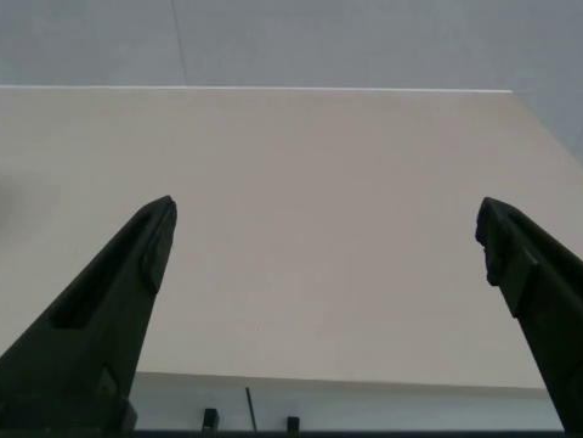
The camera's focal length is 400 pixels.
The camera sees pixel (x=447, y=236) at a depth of 435 millimetres.
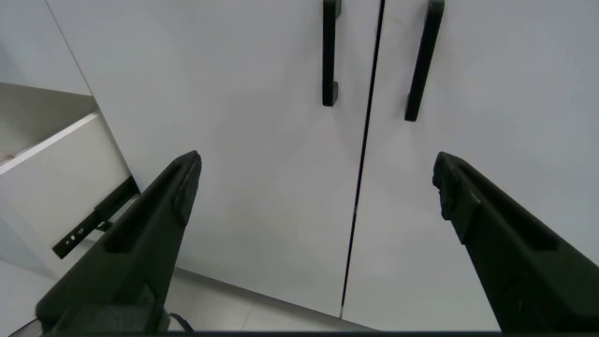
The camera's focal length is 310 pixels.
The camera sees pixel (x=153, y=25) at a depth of 333 millimetres.
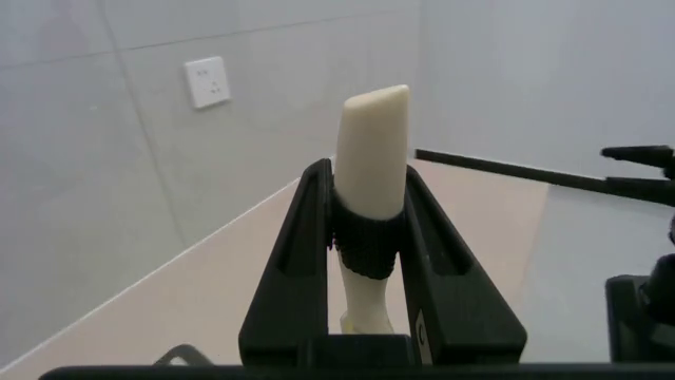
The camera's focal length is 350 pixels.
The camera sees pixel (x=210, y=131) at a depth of 708 millimetres.
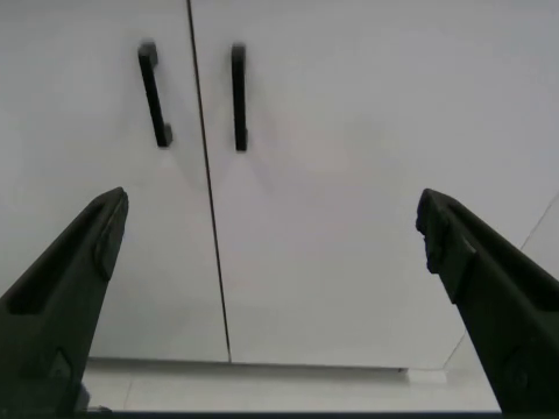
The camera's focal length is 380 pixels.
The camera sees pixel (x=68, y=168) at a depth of 419 millimetres.
